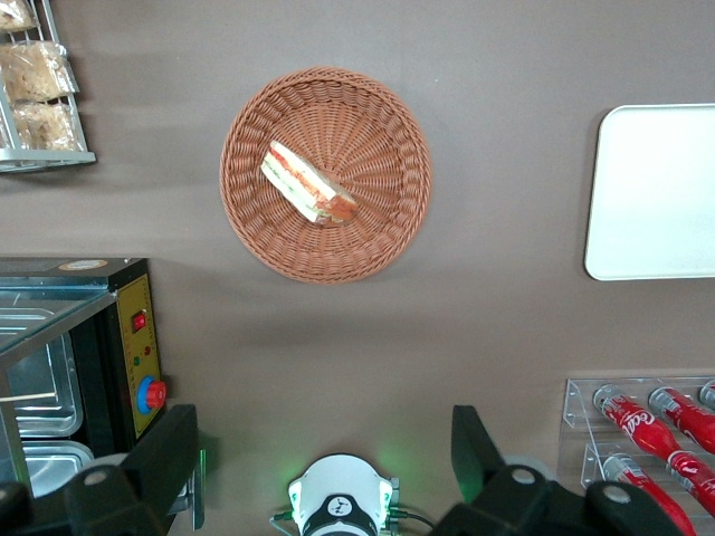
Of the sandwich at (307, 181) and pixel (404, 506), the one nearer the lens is the sandwich at (307, 181).
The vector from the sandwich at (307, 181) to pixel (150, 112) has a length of 11 inches.
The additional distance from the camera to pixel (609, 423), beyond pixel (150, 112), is 6 inches.
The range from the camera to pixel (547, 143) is 25 inches.
